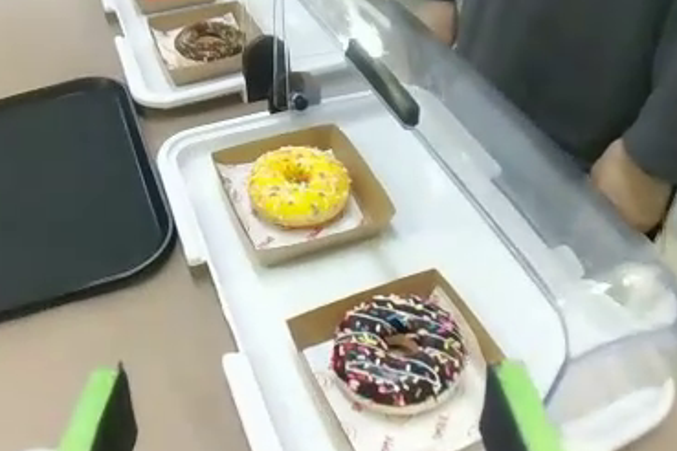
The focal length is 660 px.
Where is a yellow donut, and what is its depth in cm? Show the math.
Location: (299, 186)
Endpoints: (248, 187), (349, 187)
Size in pixels = 349 - 248 = 101 px
Physical size ≈ 8.9 cm
Depth = focal length * physical size / size in pixels = 660 * 8.9 / 101 = 58.2 cm
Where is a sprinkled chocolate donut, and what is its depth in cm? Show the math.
Location: (397, 360)
Endpoints: (332, 354), (465, 354)
Size in pixels = 465 - 332 = 133 px
Physical size ≈ 9.2 cm
Depth = focal length * physical size / size in pixels = 660 * 9.2 / 133 = 45.7 cm
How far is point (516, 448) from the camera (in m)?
0.109
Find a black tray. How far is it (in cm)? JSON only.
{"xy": [37, 204], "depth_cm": 63.1}
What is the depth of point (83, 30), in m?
0.907
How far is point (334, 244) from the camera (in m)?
0.554
